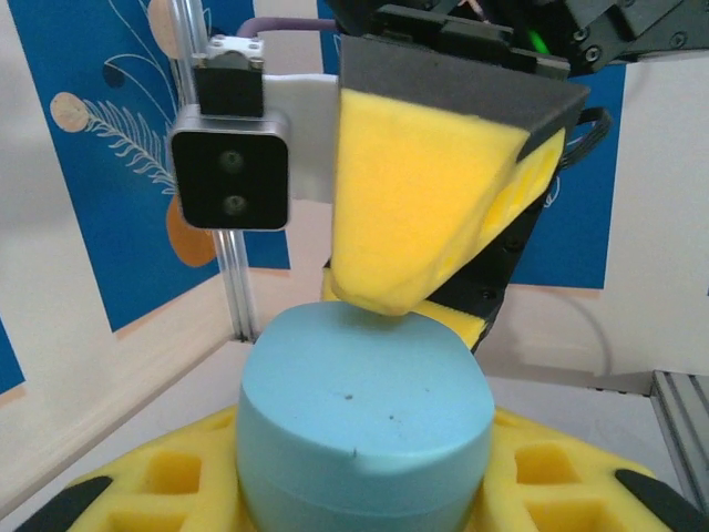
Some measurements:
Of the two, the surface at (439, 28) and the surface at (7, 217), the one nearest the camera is the surface at (439, 28).
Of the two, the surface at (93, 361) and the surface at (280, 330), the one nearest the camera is the surface at (280, 330).
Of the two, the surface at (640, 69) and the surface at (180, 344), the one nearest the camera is the surface at (640, 69).
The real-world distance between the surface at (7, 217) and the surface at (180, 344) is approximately 0.338m.
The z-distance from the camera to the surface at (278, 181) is 0.158m.
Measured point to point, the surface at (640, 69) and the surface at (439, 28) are 0.549m apart.
